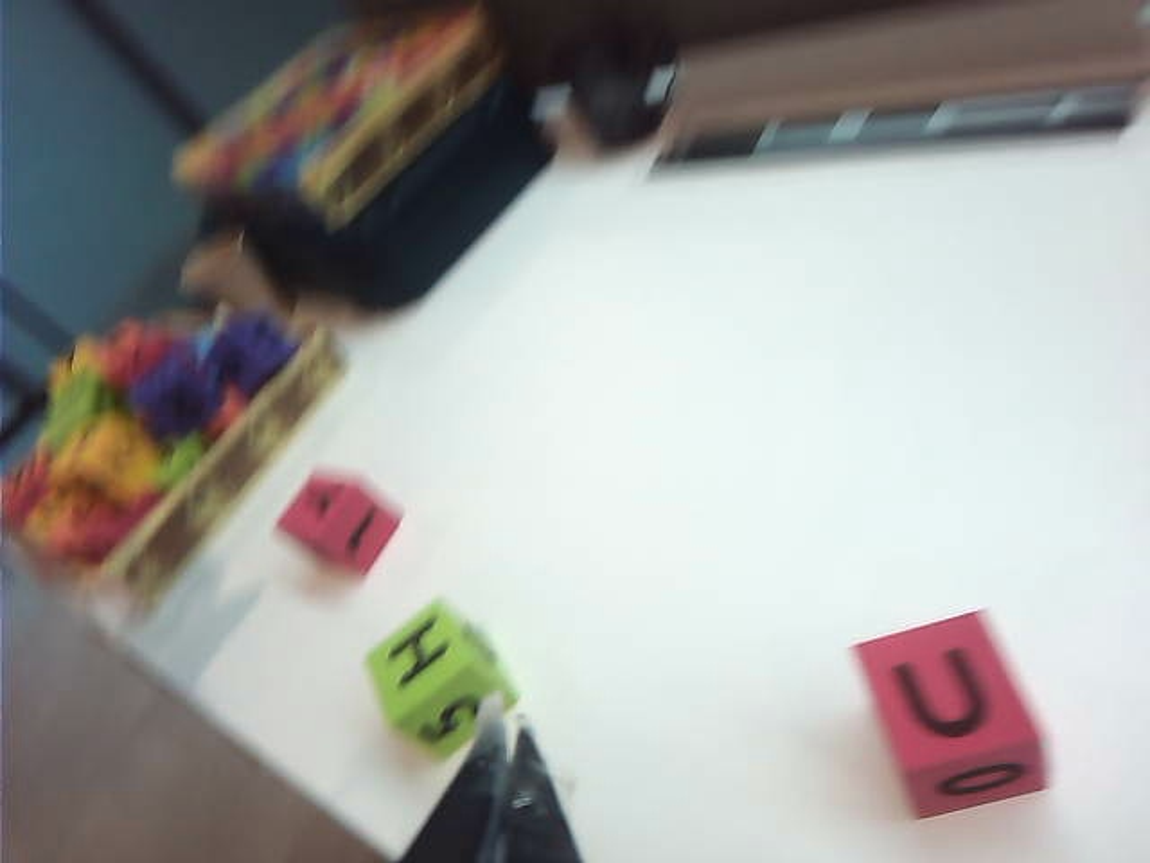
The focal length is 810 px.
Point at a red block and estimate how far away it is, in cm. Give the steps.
Position in the image: (333, 516)
Opposite edges: (301, 493), (381, 548)
Span in pixels = sqrt((381 - 301)^2 + (548 - 493)^2) = 97 px
Physical span: about 6.5 cm
Depth = focal length * physical span / span in pixels = 810 * 6.5 / 97 = 54.3 cm
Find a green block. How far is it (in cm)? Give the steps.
Position in the image: (433, 673)
Opposite edges: (389, 720), (485, 642)
Span in pixels = sqrt((485 - 389)^2 + (720 - 642)^2) = 124 px
Physical span: about 6.5 cm
Depth = focal length * physical span / span in pixels = 810 * 6.5 / 124 = 42.5 cm
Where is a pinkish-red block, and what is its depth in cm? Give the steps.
Position in the image: (960, 729)
Opposite edges: (924, 627), (986, 803)
Span in pixels = sqrt((986 - 924)^2 + (803 - 627)^2) = 187 px
Physical span: about 6.7 cm
Depth = focal length * physical span / span in pixels = 810 * 6.7 / 187 = 29.0 cm
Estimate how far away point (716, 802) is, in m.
0.354
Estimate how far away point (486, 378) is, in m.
0.643
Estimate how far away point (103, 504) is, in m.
0.666
